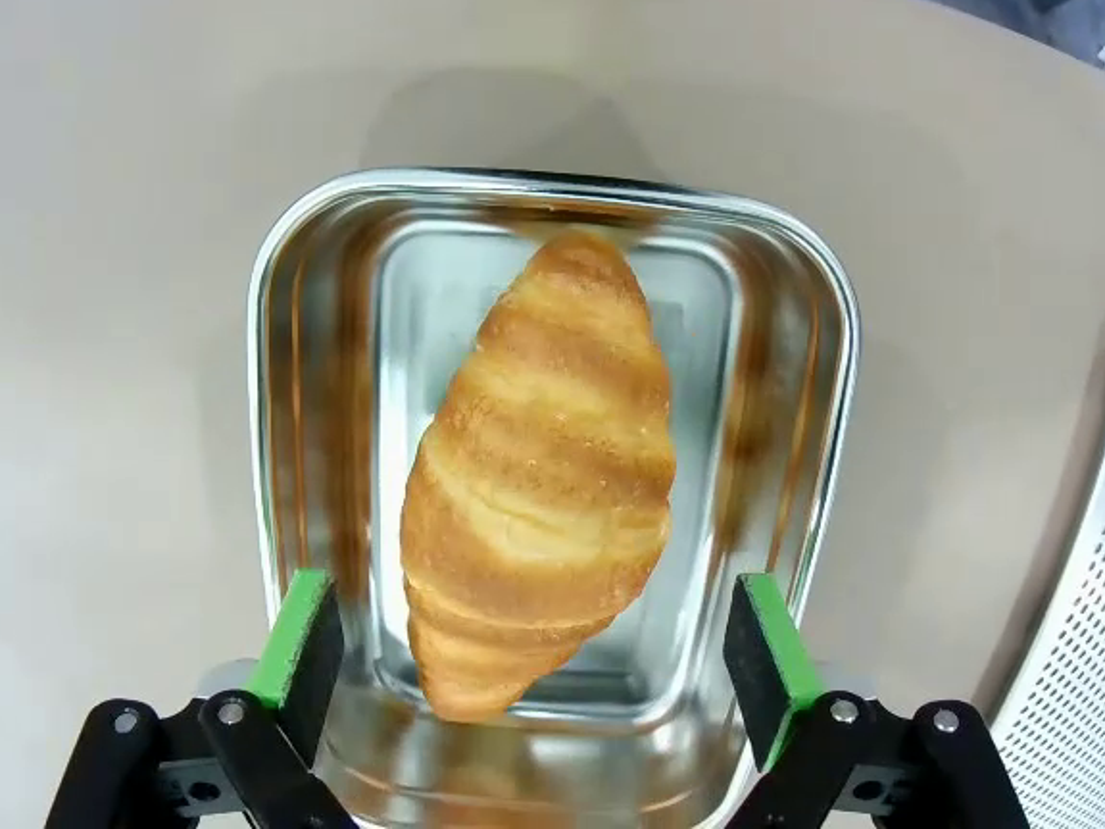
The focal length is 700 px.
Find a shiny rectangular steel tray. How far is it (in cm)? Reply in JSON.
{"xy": [310, 252], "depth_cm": 14.8}
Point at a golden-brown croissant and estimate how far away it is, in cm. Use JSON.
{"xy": [542, 474], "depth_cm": 15.5}
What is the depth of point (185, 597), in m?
0.225
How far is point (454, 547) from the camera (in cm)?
16.1
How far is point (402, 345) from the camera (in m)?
0.192
